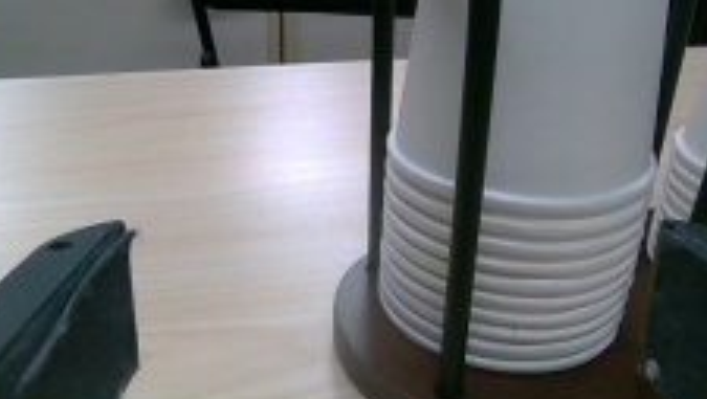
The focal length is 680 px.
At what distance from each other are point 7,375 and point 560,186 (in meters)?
0.137

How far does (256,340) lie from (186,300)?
0.116 feet

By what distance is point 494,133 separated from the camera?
167 mm

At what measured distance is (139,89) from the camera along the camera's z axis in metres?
0.464

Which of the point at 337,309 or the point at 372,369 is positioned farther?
the point at 337,309

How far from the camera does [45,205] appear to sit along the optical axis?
0.987 ft

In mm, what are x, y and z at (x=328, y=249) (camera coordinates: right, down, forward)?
(-11, 20, 275)

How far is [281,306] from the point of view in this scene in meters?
0.237

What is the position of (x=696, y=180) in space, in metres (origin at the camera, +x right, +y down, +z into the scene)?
(0.108, -0.006, 0.221)

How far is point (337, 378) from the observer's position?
20.4cm

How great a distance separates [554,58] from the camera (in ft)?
0.522

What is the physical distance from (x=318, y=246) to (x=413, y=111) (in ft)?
0.348

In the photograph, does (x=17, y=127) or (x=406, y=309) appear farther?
(x=17, y=127)

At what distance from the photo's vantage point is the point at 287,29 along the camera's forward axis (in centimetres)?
158.6

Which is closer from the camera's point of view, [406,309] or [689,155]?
[406,309]

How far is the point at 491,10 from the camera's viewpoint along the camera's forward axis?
140mm

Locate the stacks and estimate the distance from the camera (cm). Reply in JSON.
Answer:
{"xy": [545, 76], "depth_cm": 16.1}

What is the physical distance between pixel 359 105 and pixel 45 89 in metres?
0.215
